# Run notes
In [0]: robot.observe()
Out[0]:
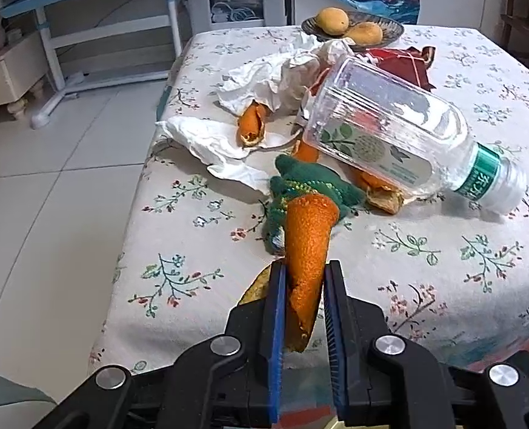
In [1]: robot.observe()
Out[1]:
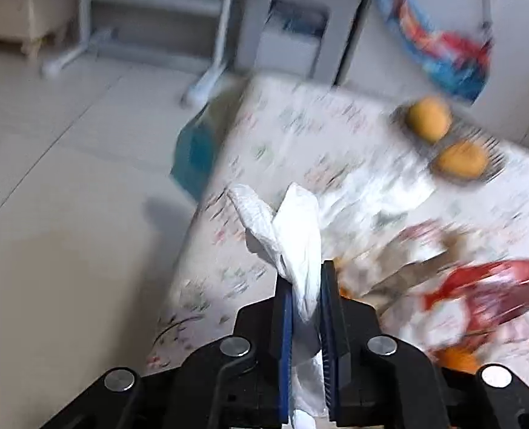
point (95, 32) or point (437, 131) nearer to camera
point (437, 131)
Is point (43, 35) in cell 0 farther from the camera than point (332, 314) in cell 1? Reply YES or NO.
YES
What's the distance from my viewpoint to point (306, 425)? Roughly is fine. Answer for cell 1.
13 centimeters
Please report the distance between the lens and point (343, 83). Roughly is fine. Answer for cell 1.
118 centimeters
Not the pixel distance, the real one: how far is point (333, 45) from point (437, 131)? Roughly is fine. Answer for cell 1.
85 centimeters
